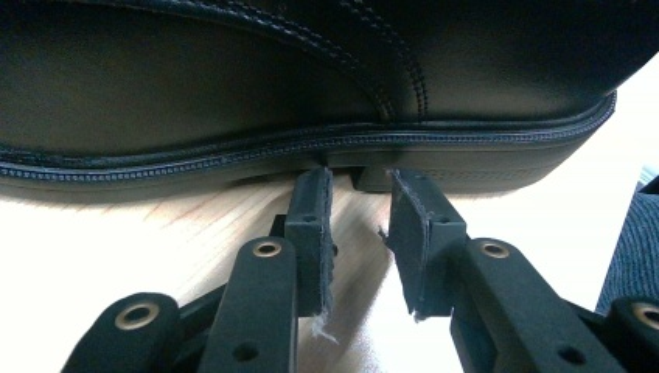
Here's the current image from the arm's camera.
Question: Estimate depth: the point at (320, 185). Report lengths in cm. Round it. Number only.
Answer: 8

Question: need distance the point at (109, 300) to the point at (561, 160)
Report lengths in cm. Round it. Number only.
Answer: 15

Question: Please tell me the depth of the point at (201, 95) as seen from the camera. Report lengths in cm. Round it. Number only.
Answer: 8

Question: Which is nearest the camera out of the point at (423, 48) and the point at (561, 160)?
Answer: point at (423, 48)

Question: The point at (117, 289) or the point at (199, 38): which one is farther away from the camera?
Answer: point at (117, 289)

Question: Depth of the point at (109, 300) from the viewer in cm? Round it. Number only.
Answer: 9

Question: I need the actual distance from the point at (201, 95) to the point at (117, 289), not the on-screen one. Report lengths in cm. Round it. Number only.
Answer: 6

